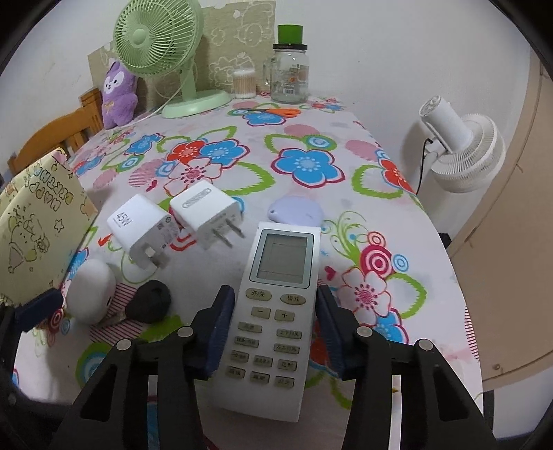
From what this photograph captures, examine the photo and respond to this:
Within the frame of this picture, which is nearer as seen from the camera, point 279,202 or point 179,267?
point 179,267

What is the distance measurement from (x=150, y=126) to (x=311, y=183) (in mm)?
389

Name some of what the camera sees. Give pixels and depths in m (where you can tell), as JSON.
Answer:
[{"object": "white remote control", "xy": [277, 305], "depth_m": 0.109}, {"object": "green desk fan", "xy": [166, 52]}, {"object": "glass mug jar", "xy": [290, 69]}, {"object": "cotton-swab jar", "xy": [244, 83], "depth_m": 0.403}, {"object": "purple plush", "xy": [118, 95], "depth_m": 0.353}, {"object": "lilac disc", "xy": [296, 211], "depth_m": 0.171}]

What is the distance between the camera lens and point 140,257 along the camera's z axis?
137 mm

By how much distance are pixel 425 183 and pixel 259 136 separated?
79.5 cm

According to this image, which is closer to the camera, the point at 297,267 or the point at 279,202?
the point at 297,267

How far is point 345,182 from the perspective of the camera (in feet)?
0.688

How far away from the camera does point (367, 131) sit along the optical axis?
12.26 inches

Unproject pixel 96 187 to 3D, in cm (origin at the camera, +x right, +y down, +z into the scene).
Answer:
(-25.9, -7.3, 22.4)

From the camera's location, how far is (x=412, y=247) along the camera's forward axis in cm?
15.6

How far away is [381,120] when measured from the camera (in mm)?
531

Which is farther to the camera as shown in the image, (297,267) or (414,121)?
(414,121)

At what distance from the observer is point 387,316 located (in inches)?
4.77

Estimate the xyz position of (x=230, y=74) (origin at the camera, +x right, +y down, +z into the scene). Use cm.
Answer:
(-11.9, -43.7, 44.3)

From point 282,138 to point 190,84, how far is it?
1.020ft

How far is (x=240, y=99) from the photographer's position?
0.423 meters

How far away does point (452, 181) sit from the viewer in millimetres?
403

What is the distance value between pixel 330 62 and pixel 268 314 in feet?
1.999
